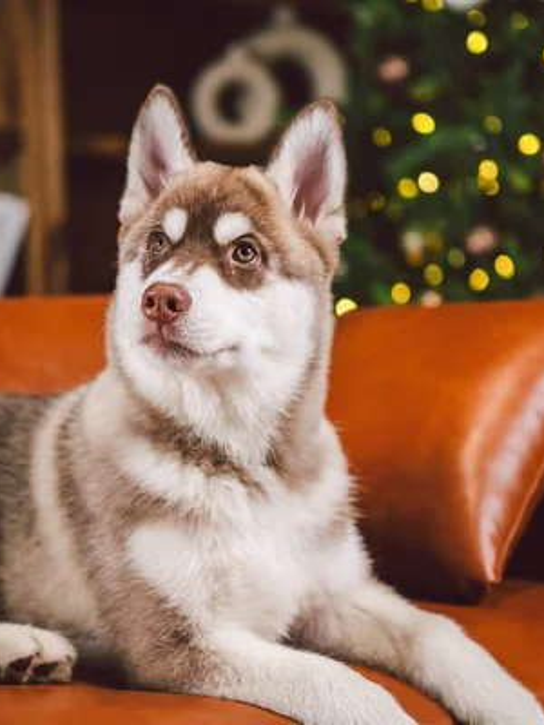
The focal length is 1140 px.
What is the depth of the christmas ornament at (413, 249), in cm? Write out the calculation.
Edges: (412, 229), (414, 265)
Actual size: about 12.7 cm
Apparent size = sqrt((414 - 412)^2 + (265 - 229)^2) = 36 px
Depth = focal length * actual size / apparent size = 1140 * 12.7 / 36 = 402.2 cm
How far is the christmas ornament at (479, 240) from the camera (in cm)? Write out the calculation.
Edges: (465, 239), (497, 239)
Actual size: about 10.8 cm
Apparent size = 497 - 465 = 32 px
Depth = focal length * actual size / apparent size = 1140 * 10.8 / 32 = 384.8 cm
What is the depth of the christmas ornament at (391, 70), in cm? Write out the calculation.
Edges: (377, 68), (409, 69)
Actual size: about 11.4 cm
Apparent size = sqrt((409 - 377)^2 + (69 - 68)^2) = 32 px
Depth = focal length * actual size / apparent size = 1140 * 11.4 / 32 = 406.1 cm
